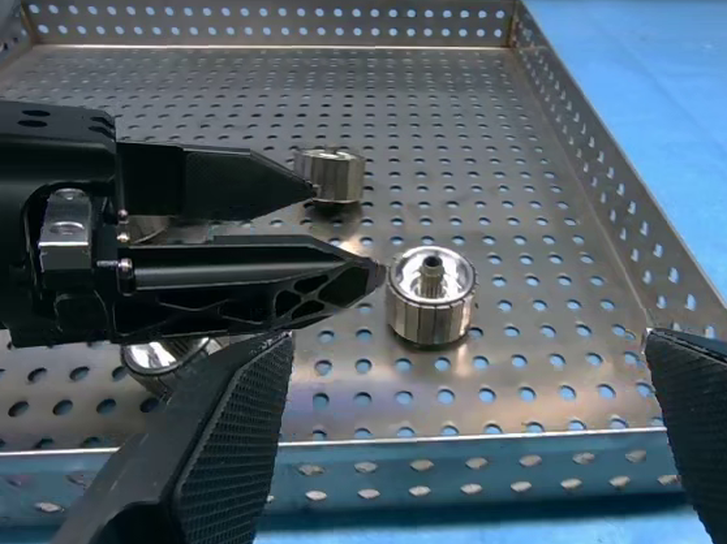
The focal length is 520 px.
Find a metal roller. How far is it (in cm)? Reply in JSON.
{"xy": [430, 301], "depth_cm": 20.0}
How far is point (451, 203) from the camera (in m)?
0.290
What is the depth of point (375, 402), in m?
0.193
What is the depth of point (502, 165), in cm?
31.9
